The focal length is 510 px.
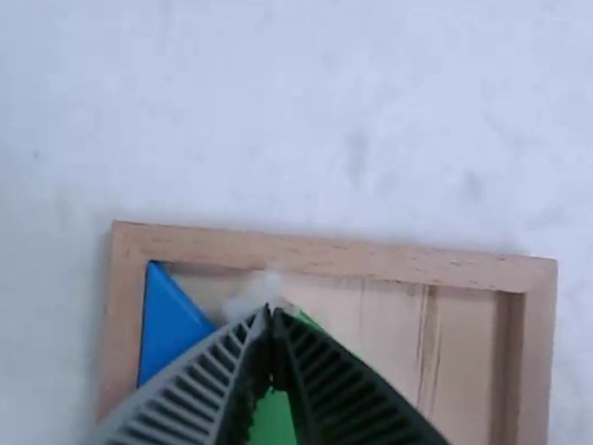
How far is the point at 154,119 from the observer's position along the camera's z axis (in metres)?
0.127

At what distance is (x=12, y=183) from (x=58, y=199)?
11mm

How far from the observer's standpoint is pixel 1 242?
123 mm

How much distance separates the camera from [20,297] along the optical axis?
12.3 cm

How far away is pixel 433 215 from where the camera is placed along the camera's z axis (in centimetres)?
13.5

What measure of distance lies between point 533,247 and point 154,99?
106mm

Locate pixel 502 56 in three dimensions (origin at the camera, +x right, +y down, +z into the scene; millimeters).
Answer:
(55, -44, 137)

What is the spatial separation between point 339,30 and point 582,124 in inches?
2.77

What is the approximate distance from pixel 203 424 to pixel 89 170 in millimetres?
70

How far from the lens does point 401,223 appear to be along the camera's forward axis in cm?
13.4

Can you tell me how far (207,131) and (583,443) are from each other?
13.2 cm

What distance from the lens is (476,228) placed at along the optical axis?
13.6cm

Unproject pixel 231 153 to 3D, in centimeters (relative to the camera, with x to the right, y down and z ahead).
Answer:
(-1.7, -1.8, 12.9)

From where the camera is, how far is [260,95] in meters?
0.130

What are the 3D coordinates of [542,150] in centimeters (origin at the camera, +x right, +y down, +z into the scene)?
(6.6, -1.9, 13.8)

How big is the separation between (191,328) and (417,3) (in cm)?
10.1

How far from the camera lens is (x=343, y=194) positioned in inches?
5.21

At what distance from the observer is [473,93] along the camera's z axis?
136 mm
